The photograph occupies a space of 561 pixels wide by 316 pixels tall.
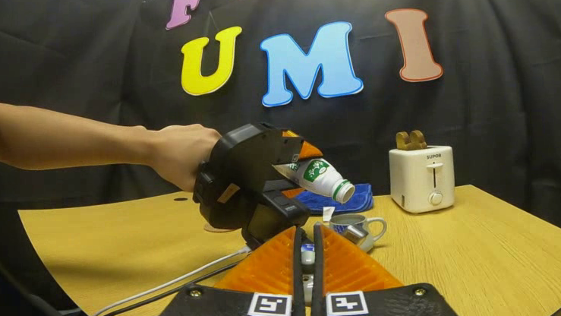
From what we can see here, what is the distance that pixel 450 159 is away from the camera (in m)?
0.449

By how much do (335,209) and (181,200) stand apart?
1.973 ft

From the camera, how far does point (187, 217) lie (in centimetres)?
64.3

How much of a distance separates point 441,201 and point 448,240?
166mm

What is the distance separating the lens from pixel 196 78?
900 millimetres

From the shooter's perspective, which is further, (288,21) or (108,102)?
(108,102)

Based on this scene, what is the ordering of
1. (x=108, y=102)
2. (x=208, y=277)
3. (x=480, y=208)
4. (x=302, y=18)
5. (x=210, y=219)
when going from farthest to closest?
(x=108, y=102) → (x=302, y=18) → (x=480, y=208) → (x=208, y=277) → (x=210, y=219)

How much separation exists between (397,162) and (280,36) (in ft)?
2.155

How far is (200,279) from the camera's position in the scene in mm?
296

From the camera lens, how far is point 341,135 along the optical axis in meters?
0.760

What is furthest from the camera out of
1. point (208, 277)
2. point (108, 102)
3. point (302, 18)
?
point (108, 102)

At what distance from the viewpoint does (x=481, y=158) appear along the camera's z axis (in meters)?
0.605

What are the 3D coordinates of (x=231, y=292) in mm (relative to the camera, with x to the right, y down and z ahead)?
(-19, 59, 78)

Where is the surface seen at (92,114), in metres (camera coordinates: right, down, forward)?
(-0.883, -0.181, 0.851)

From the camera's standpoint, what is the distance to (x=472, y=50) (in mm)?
571

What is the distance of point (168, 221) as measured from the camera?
0.597m

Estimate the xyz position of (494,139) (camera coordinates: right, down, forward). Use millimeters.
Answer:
(721, -36, 579)

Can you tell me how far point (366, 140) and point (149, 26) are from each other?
1.294 metres

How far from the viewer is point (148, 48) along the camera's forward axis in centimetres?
99.6

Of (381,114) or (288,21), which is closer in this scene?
(381,114)

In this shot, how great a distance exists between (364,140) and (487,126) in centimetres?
45.3

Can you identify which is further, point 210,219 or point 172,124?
point 172,124

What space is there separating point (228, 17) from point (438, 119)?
0.974 metres
